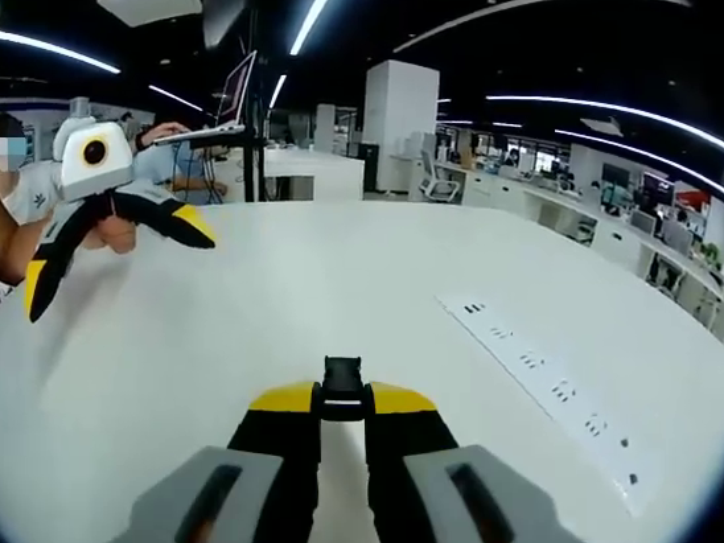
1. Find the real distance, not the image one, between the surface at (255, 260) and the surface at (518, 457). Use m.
About 0.319 meters
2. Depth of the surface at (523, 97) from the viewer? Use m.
About 3.735 meters
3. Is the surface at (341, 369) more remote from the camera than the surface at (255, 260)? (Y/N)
N
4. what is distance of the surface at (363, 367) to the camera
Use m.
About 0.180 meters
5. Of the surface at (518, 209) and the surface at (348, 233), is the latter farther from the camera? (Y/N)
N
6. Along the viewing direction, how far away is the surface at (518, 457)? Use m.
About 0.114 meters
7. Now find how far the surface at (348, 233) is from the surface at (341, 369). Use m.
About 0.315 meters
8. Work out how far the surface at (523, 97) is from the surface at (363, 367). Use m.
About 5.669 meters
